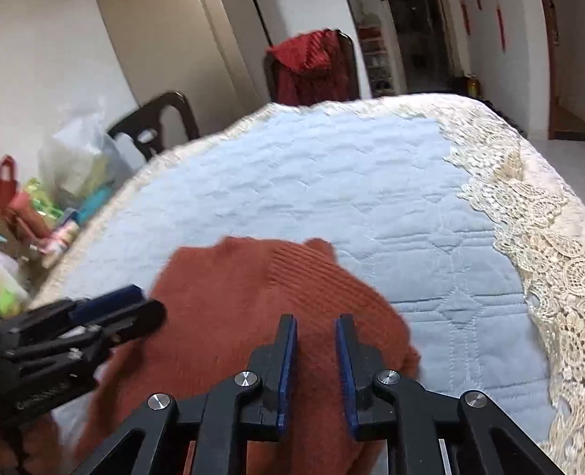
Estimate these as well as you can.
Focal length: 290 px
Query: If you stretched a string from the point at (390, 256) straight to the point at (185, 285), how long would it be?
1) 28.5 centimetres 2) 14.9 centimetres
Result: 2)
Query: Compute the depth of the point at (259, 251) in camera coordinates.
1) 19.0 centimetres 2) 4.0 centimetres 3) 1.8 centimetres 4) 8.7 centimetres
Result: 1)
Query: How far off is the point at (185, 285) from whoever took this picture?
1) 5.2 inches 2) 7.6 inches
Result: 2)
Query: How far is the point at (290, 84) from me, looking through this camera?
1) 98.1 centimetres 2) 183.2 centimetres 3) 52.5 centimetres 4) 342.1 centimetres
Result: 1)
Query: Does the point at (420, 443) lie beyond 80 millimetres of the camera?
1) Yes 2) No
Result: 2)
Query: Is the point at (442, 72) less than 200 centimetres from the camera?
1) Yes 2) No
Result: 2)
